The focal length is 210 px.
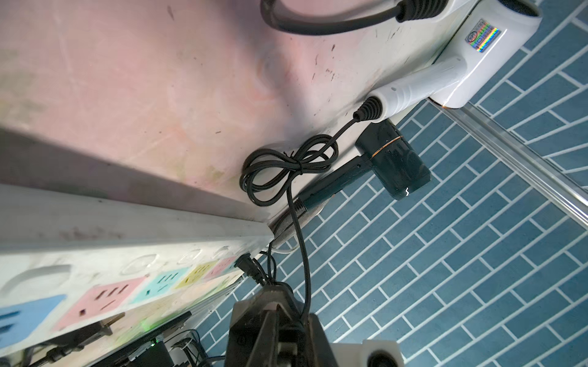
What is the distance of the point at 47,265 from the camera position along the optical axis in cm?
7.1

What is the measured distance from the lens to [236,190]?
0.191 meters

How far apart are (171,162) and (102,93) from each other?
0.046m

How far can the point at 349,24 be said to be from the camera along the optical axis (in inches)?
4.49

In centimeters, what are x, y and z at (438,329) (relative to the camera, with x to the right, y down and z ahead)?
(35.7, 29.7, 48.7)

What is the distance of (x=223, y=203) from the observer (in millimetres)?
194

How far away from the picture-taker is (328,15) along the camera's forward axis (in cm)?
10.8

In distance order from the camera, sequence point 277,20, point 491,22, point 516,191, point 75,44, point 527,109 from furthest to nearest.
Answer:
point 516,191, point 527,109, point 491,22, point 277,20, point 75,44

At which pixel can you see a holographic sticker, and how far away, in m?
[484,38], 0.242 m

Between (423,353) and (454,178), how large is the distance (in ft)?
1.308

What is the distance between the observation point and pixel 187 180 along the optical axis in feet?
0.440

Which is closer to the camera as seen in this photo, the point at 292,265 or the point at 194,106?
the point at 194,106

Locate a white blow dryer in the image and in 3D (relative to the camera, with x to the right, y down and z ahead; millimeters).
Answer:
(458, 68), at (217, -151, 262)

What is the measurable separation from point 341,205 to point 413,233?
7.22 inches

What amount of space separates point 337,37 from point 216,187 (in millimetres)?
127

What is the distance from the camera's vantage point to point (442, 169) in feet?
1.601

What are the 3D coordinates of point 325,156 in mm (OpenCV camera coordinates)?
(40, -39, 223)

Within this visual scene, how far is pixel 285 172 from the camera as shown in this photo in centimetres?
20.6

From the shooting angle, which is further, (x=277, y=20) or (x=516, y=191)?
(x=516, y=191)
